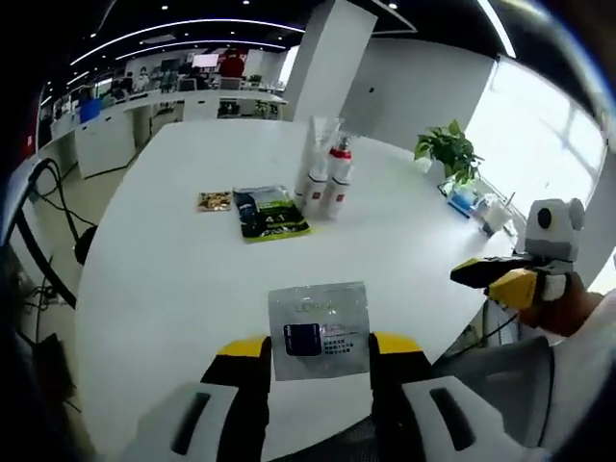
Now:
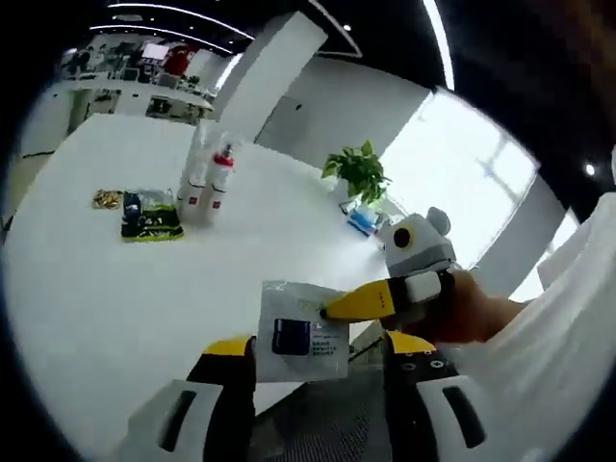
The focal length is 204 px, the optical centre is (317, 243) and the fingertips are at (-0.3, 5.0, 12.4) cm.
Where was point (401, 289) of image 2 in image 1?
[541, 285]
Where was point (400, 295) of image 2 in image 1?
[538, 291]
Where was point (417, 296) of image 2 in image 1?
[549, 296]
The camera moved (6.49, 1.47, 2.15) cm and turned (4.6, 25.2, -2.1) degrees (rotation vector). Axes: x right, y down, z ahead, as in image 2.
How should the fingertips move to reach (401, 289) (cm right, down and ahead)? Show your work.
In image 1: (541, 285)
Lens distortion: too large to triangulate
Depth ≈ 14.2 cm
Right of the camera ≈ 6.4 cm
Down from the camera ≈ 3.5 cm
Offset = (right, down, depth) − fingertips = (6.4, 3.5, 14.2) − (-0.3, 5.0, 12.4) = (6.7, -1.5, 1.8) cm
If I closed now, would that point be between the fingertips? no
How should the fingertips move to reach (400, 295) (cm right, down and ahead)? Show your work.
In image 1: (538, 291)
Lens distortion: too large to triangulate
Depth ≈ 14.1 cm
Right of the camera ≈ 6.3 cm
Down from the camera ≈ 3.9 cm
Offset = (right, down, depth) − fingertips = (6.3, 3.9, 14.1) − (-0.3, 5.0, 12.4) = (6.6, -1.1, 1.7) cm
If I closed now, would that point be between the fingertips? no
